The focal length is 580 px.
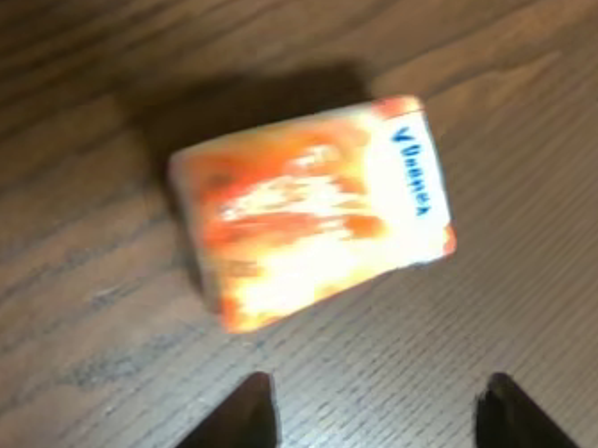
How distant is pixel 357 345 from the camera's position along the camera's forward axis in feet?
0.663

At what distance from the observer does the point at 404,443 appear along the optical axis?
210 mm

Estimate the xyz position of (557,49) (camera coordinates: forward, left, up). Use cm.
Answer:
(22.3, -10.6, 7.2)

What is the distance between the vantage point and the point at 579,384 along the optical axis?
0.235 m

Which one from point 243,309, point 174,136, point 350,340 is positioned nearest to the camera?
point 243,309

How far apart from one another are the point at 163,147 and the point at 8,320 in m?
0.063

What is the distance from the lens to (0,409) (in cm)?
17.0

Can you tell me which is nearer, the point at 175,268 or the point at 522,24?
the point at 175,268

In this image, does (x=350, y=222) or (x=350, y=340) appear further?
(x=350, y=340)

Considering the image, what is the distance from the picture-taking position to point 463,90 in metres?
0.210

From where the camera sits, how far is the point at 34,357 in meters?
0.172

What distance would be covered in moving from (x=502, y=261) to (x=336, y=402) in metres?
0.083

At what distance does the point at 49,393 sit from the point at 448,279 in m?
0.133

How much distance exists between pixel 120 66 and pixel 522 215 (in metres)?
0.153

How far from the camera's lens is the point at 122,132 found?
0.175m

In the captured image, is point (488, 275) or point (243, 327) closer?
point (243, 327)

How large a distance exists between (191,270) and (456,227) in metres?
0.096

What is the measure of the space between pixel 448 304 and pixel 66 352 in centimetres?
12.7

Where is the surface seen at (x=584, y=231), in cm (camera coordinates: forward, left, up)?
(23.2, -12.1, -0.3)

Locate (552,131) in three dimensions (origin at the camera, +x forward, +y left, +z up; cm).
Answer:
(22.4, -10.4, 3.8)

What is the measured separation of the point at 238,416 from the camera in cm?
7.8

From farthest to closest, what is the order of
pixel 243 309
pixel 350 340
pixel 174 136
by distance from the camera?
pixel 350 340 → pixel 174 136 → pixel 243 309

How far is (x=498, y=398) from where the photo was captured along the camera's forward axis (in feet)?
0.264
